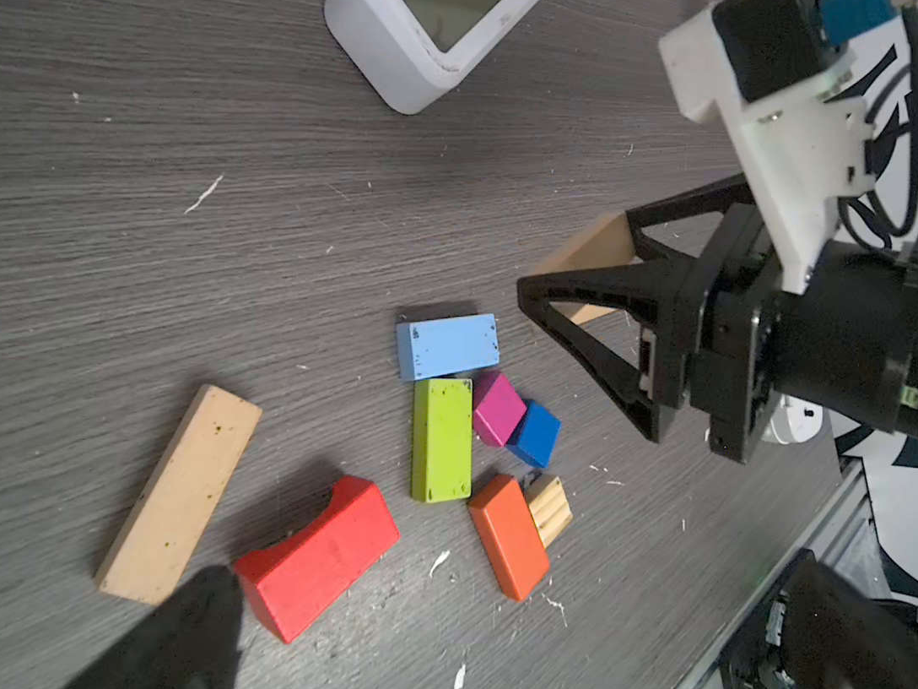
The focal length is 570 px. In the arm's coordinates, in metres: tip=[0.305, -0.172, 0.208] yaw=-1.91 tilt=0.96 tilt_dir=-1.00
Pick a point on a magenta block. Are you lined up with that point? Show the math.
Magenta block: pixel (501, 406)
Spot straight below the gripper: (203, 499)
Offset right in the picture: about 0.157 m
Offset up in the picture: about 0.035 m
Picture right, in the arm's axes = (cos(yaw), sin(yaw)) = (cos(-1.91), sin(-1.91)) = (-0.333, -0.943)
Picture up, in the arm's axes = (-sin(yaw), cos(yaw)) = (0.943, -0.333)
Move = offset right * picture right + offset up * picture up = 0.157 * (-0.333, -0.943) + 0.035 * (0.943, -0.333) = (-0.019, -0.160) m
New position = tip + move = (0.305, -0.172) + (-0.019, -0.160) = (0.286, -0.332) m
Length of the move = sqrt((-0.019)^2 + (-0.160)^2) = 0.161 m
Lined up (within 0.02 m)? 0.161 >= 0.02, so no
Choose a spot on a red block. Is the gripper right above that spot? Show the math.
Red block: pixel (294, 575)
Spot straight below the gripper: (203, 499)
Offset right in the picture: about 0.034 m
Offset up in the picture: about -0.029 m
Picture right, in the arm's axes = (cos(yaw), sin(yaw)) = (cos(-1.91), sin(-1.91)) = (-0.333, -0.943)
Picture up, in the arm's axes = (-sin(yaw), cos(yaw)) = (0.943, -0.333)
Move = offset right * picture right + offset up * picture up = 0.034 * (-0.333, -0.943) + (-0.029) * (0.943, -0.333) = (-0.039, -0.022) m
New position = tip + move = (0.305, -0.172) + (-0.039, -0.022) = (0.266, -0.194) m
Length of the move = sqrt((-0.039)^2 + (-0.022)^2) = 0.045 m
Lined up (within 0.02 m)? 0.045 >= 0.02, so no
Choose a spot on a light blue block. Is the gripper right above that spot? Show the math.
Light blue block: pixel (440, 346)
Spot straight below the gripper: (203, 499)
Offset right in the picture: about 0.111 m
Offset up in the picture: about 0.066 m
Picture right, in the arm's axes = (cos(yaw), sin(yaw)) = (cos(-1.91), sin(-1.91)) = (-0.333, -0.943)
Picture up, in the arm's axes = (-sin(yaw), cos(yaw)) = (0.943, -0.333)
Move = offset right * picture right + offset up * picture up = 0.111 * (-0.333, -0.943) + 0.066 * (0.943, -0.333) = (0.025, -0.127) m
New position = tip + move = (0.305, -0.172) + (0.025, -0.127) = (0.330, -0.299) m
Length of the move = sqrt(0.025^2 + (-0.127)^2) = 0.129 m
Lined up (within 0.02 m)? 0.129 >= 0.02, so no
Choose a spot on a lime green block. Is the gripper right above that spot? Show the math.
Lime green block: pixel (440, 483)
Spot straight below the gripper: (203, 499)
Offset right in the picture: about 0.114 m
Offset up in the picture: about -0.002 m
Picture right, in the arm's axes = (cos(yaw), sin(yaw)) = (cos(-1.91), sin(-1.91)) = (-0.333, -0.943)
Picture up, in the arm's axes = (-sin(yaw), cos(yaw)) = (0.943, -0.333)
Move = offset right * picture right + offset up * picture up = 0.114 * (-0.333, -0.943) + (-0.002) * (0.943, -0.333) = (-0.040, -0.107) m
New position = tip + move = (0.305, -0.172) + (-0.040, -0.107) = (0.265, -0.279) m
Length of the move = sqrt((-0.040)^2 + (-0.107)^2) = 0.114 m
Lined up (within 0.02 m)? 0.114 >= 0.02, so no
